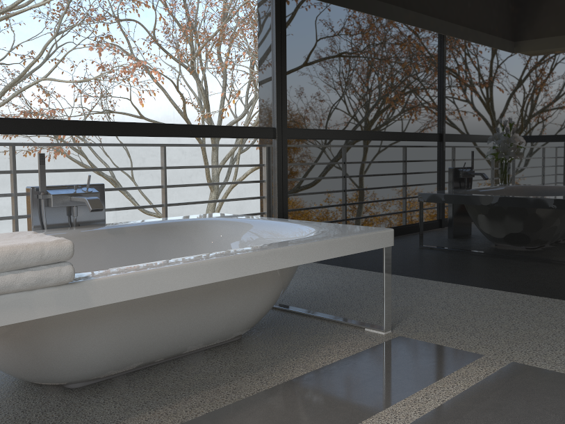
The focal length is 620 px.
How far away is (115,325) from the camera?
7.19ft

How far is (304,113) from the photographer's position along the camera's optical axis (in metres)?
4.86

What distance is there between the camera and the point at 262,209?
9151 millimetres

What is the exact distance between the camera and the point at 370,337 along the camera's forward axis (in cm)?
291

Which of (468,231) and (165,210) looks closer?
(468,231)

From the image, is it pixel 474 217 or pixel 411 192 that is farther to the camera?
pixel 411 192

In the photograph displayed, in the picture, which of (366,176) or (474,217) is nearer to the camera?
(474,217)

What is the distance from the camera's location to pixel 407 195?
4.25 metres

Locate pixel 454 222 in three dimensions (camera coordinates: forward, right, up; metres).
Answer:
(4.02, 1.13, -0.07)

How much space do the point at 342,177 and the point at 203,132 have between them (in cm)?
108

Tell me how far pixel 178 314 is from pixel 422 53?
2.60m

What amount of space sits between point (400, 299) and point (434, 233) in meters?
0.68

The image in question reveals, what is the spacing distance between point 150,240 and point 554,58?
8.21 ft

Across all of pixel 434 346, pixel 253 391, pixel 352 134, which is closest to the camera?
pixel 253 391

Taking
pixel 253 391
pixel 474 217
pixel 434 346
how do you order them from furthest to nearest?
pixel 474 217 > pixel 434 346 > pixel 253 391

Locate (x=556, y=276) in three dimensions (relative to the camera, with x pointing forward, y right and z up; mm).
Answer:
(3574, 1611, -379)

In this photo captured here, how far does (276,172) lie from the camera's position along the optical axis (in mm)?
5044

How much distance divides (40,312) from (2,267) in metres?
0.17

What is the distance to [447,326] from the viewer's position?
3.07 m

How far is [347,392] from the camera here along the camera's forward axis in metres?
2.25

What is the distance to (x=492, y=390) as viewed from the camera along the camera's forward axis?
223cm

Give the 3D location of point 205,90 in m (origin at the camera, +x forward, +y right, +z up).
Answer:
(19.14, -2.39, 3.76)

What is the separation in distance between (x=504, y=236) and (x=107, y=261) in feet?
7.69
